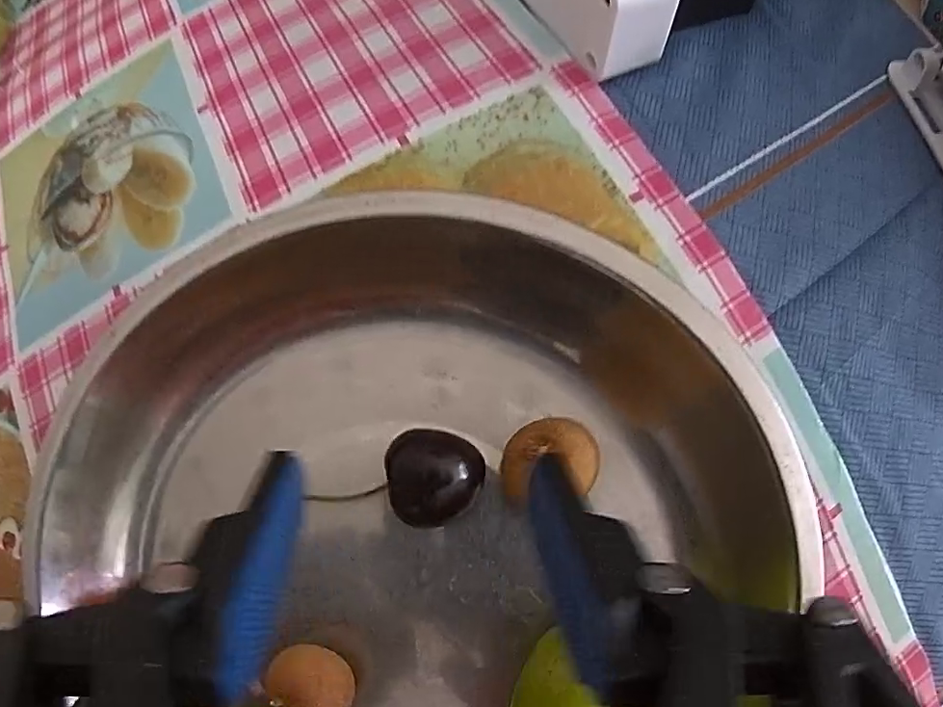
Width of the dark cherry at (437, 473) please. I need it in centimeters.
2.6 cm.
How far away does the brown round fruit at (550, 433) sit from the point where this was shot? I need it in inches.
5.8 in.
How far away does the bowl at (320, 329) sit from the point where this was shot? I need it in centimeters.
18.6 cm.
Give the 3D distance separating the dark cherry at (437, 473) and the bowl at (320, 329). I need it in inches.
2.4 in.
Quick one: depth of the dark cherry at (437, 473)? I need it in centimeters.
15.2 cm.
